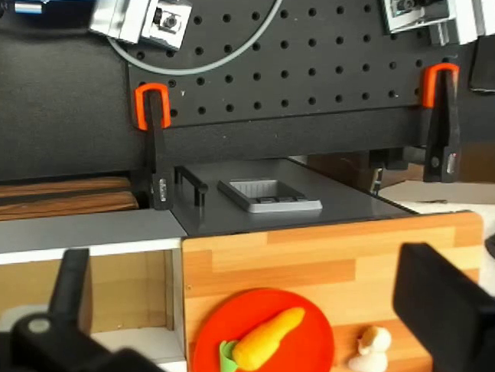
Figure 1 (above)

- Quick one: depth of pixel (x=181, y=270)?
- 70.0 centimetres
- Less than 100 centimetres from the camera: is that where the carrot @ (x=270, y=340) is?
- yes
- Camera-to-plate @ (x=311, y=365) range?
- 77.1 centimetres
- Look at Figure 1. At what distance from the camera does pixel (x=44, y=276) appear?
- 72.3 centimetres
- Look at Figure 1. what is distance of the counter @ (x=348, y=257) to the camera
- 76.9 centimetres
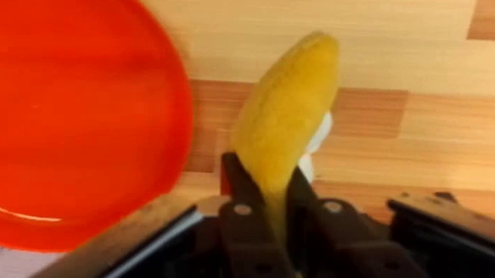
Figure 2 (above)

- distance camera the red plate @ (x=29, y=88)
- 30.7 centimetres
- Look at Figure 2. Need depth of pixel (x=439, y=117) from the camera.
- 34.6 centimetres
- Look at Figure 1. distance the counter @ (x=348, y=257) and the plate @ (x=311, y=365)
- 15.4 centimetres
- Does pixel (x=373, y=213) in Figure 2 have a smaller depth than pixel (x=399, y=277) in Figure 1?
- no
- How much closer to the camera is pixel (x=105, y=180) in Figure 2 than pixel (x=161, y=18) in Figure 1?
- 20.3 centimetres
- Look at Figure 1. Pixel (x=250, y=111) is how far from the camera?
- 61.8 centimetres
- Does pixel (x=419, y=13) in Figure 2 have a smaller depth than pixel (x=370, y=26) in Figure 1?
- yes
